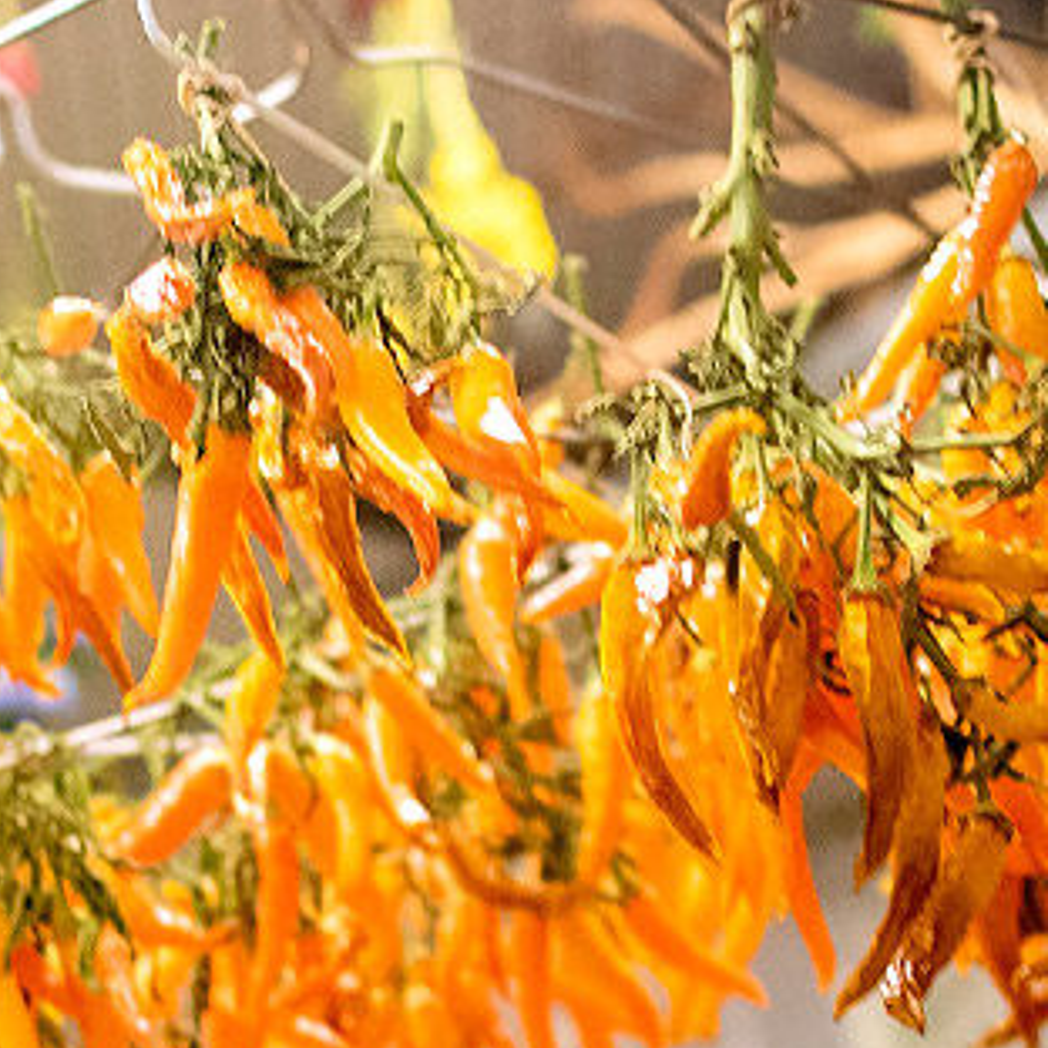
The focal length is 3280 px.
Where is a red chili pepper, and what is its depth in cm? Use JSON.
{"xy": [196, 559], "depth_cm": 72.3}
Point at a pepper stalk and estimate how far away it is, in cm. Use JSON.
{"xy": [747, 139], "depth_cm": 73.2}
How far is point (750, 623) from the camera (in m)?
0.686
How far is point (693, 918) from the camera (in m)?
0.982
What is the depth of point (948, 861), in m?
0.684
